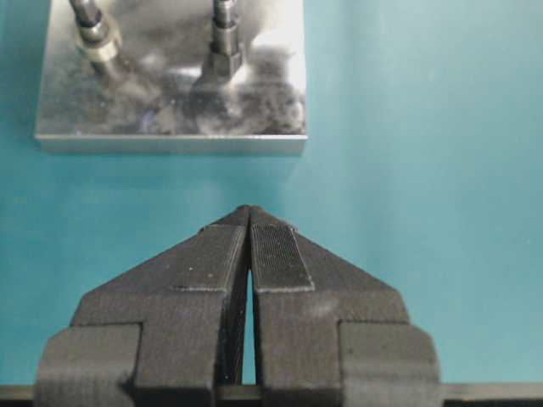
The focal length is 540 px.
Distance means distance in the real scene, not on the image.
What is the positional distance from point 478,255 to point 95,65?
0.241 metres

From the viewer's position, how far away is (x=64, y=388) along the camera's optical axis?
0.072 meters

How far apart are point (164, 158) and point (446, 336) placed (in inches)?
7.24

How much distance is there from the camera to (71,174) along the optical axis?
308mm

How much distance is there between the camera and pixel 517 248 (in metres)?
0.301

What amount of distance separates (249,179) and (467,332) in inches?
5.68

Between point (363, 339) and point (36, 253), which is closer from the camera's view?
point (363, 339)

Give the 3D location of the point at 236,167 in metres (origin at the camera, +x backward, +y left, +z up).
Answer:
(-0.312, 0.015, 0.019)

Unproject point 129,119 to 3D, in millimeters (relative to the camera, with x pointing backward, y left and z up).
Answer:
(-300, 73, 45)

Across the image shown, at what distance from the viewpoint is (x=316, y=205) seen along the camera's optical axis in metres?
0.306

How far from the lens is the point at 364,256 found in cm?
29.7

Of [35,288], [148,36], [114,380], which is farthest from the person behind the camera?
[148,36]

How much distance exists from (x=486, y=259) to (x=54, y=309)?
235mm

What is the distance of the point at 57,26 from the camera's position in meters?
0.319

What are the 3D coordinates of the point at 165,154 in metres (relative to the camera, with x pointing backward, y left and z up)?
(-0.312, 0.055, 0.026)

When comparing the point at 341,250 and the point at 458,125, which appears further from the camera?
the point at 458,125

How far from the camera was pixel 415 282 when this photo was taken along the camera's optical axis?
293 millimetres

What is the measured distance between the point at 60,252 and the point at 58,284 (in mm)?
18

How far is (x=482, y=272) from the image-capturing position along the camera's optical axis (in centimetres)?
29.6

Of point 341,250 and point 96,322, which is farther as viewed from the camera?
point 341,250

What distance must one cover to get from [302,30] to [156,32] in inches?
3.41

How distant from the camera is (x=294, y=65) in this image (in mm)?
314

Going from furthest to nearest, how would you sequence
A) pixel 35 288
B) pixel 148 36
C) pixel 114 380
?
pixel 148 36 > pixel 35 288 > pixel 114 380
